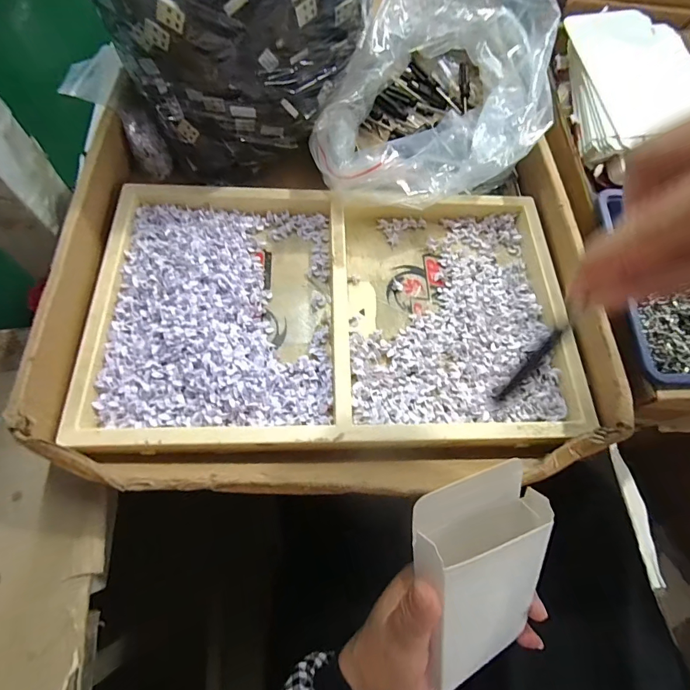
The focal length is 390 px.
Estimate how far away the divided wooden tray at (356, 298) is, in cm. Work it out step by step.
Opposite edges: (65, 405), (594, 405)
Real size ≈ 37.6 cm
Size in pixels = 594 - 65 = 529 px
Depth = focal length * real size / size in pixels = 390 * 37.6 / 529 = 27.7 cm
